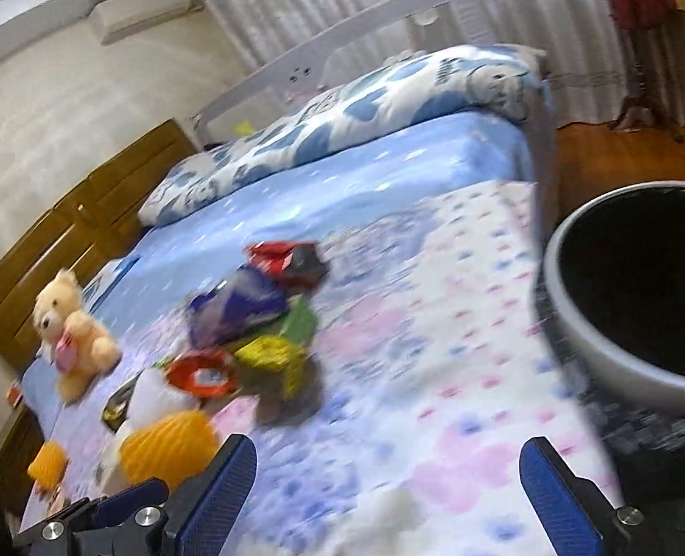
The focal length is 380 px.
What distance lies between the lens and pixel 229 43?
2.481 metres

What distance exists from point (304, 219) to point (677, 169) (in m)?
1.599

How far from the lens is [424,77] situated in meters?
0.858

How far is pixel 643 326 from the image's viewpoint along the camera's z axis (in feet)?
0.813

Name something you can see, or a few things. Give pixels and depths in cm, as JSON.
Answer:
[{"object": "cream teddy bear", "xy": [73, 333], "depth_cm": 54.9}, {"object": "wooden headboard", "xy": [73, 224], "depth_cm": 174.1}]

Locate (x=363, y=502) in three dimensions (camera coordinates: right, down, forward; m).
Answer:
(0.009, 0.123, 0.179)

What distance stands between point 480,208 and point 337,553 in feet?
1.071

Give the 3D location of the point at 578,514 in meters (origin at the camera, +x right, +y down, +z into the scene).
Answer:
(0.052, 0.051, 0.059)

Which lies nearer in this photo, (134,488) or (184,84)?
(134,488)

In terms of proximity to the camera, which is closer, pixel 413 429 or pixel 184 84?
pixel 413 429

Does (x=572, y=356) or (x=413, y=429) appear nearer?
(x=572, y=356)

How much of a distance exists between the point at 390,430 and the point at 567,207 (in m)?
1.392

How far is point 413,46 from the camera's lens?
141.4 cm

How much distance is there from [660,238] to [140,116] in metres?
2.764

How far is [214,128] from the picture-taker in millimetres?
2271

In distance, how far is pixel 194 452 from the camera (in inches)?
9.47

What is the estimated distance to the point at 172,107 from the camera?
91.61 inches

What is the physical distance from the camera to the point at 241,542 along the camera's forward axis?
19.5 cm
